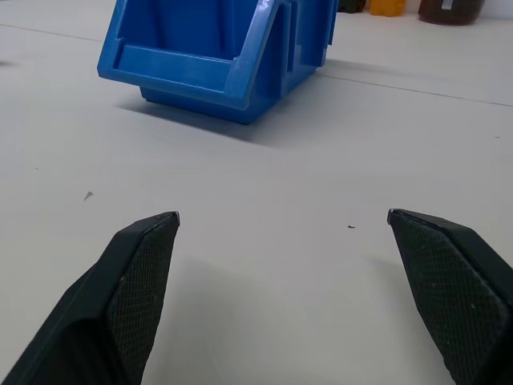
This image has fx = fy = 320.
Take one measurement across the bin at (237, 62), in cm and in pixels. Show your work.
True size ≈ 18.0 cm
Edges: (98, 62), (324, 62)
Apparent size = 324 - 98 = 226 px
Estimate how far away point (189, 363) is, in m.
0.089
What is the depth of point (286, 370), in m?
0.093
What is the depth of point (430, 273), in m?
0.079
